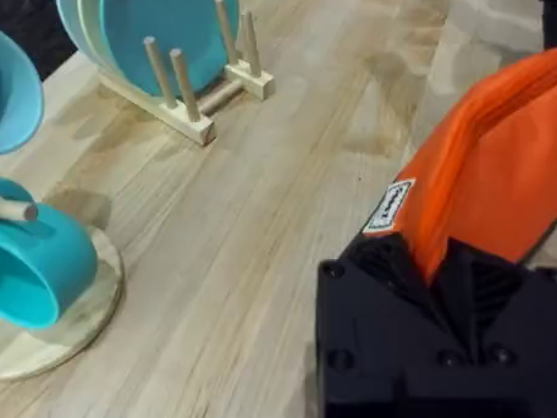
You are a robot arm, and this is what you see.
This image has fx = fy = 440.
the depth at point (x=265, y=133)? That's 34.6 cm.
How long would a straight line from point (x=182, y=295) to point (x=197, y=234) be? 4.3 cm or so.
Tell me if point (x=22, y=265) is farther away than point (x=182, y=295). No.
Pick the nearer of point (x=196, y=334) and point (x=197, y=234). Point (x=196, y=334).
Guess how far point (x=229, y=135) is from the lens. Around 34.9 cm.
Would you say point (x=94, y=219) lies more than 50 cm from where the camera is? No.
